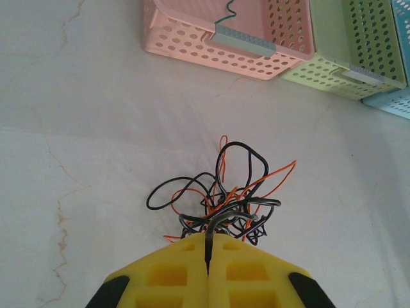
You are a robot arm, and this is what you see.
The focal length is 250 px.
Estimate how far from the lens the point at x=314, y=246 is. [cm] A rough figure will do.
approximately 36 centimetres
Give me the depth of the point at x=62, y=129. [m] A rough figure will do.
approximately 0.25 metres
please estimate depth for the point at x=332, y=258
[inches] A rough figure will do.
approximately 14 inches
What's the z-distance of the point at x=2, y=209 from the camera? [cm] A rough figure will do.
approximately 21 centimetres
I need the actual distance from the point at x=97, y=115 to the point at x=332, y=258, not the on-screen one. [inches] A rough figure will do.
approximately 15 inches
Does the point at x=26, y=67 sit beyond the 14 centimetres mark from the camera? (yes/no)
yes
